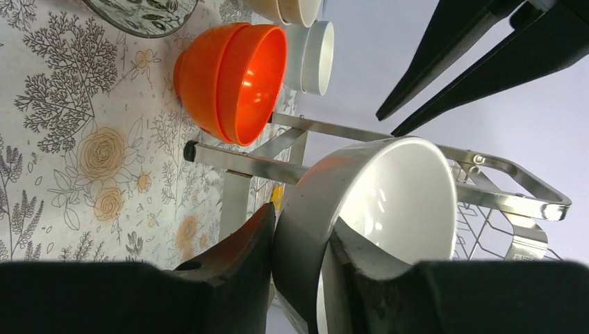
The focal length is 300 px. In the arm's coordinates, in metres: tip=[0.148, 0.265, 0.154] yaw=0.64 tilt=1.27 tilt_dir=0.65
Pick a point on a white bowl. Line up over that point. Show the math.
White bowl: at (317, 60)
Spot straight below the gripper: (54, 144)
Offset right in the image ≈ 0.327 m
Offset up in the image ≈ -0.111 m (measured parallel to the ground, though from here the point appears above the landing spot)
Image right, in the arm's axes = (cos(yaw), sin(yaw)) = (cos(0.64), sin(0.64)) = (0.802, 0.597)
Image up, in the arm's axes = (-sin(yaw), cos(yaw)) = (-0.597, 0.802)
Move = offset right × image right + offset up × image up = 0.327 × (0.802, 0.597) + (-0.111) × (-0.597, 0.802) = (0.329, 0.106) m
New position = tip + move = (0.148, 0.265) + (0.329, 0.106) = (0.477, 0.371) m
Distance to move = √(0.329² + 0.106²) = 0.346 m
Lined up before the move (within 0.02 m)? 0.346 ≥ 0.02, so no
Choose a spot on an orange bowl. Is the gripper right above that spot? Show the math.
Orange bowl: at (244, 60)
Spot straight below the gripper: (54, 144)
Offset right in the image ≈ 0.110 m
Offset up in the image ≈ 0.007 m
Image right, in the arm's axes = (cos(yaw), sin(yaw)) = (cos(0.64), sin(0.64)) = (0.802, 0.597)
Image up, in the arm's axes = (-sin(yaw), cos(yaw)) = (-0.597, 0.802)
Move = offset right × image right + offset up × image up = 0.110 × (0.802, 0.597) + 0.007 × (-0.597, 0.802) = (0.084, 0.071) m
New position = tip + move = (0.148, 0.265) + (0.084, 0.071) = (0.232, 0.336) m
Distance to move = √(0.084² + 0.071²) = 0.110 m
Lined up (within 0.02 m)? 0.110 ≥ 0.02, so no
